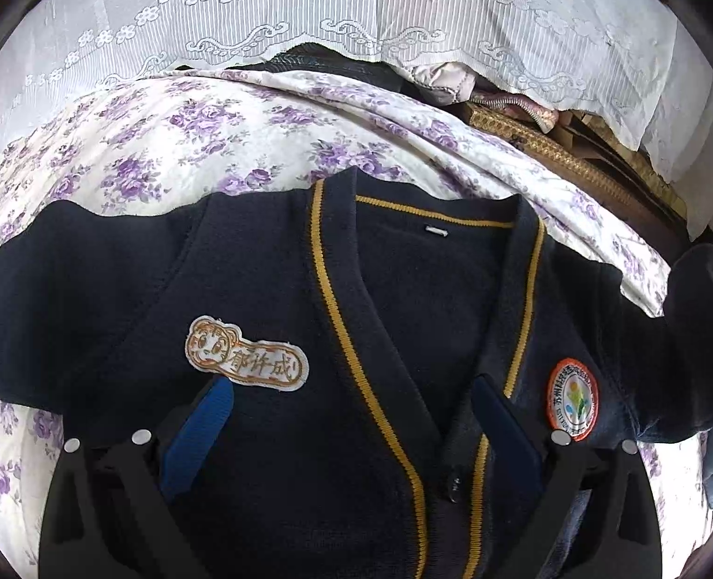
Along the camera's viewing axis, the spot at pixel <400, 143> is 213 millimetres out.
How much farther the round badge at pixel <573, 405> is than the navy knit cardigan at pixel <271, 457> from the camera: 27 millimetres.
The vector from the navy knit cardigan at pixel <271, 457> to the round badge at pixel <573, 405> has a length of 162 millimetres.
